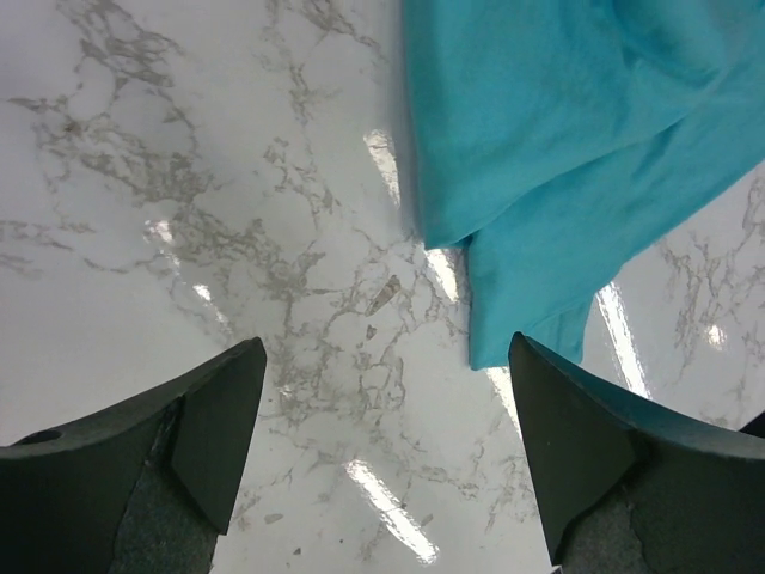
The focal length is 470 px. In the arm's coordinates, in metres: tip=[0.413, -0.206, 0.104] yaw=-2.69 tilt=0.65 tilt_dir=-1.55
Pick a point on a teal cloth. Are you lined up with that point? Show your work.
Teal cloth: at (580, 124)
Going straight down, the gripper lands at: (329, 272)
Error right in the image ≈ 0.124 m
Error up in the image ≈ 0.071 m
Image right, in the arm's axes = (cos(yaw), sin(yaw)) = (cos(-2.69), sin(-2.69)) = (-0.900, -0.436)
Image up, in the arm's axes = (-sin(yaw), cos(yaw)) = (0.436, -0.900)
Move = error right · image right + error up · image up = 0.124 · (-0.900, -0.436) + 0.071 · (0.436, -0.900) = (-0.081, -0.118) m
Target = tip + move = (0.413, -0.206) + (-0.081, -0.118) = (0.332, -0.324) m
Length of the move = √((-0.081)² + (-0.118)²) = 0.143 m
Lined up (within 0.02 m)? 0.143 ≥ 0.02, so no
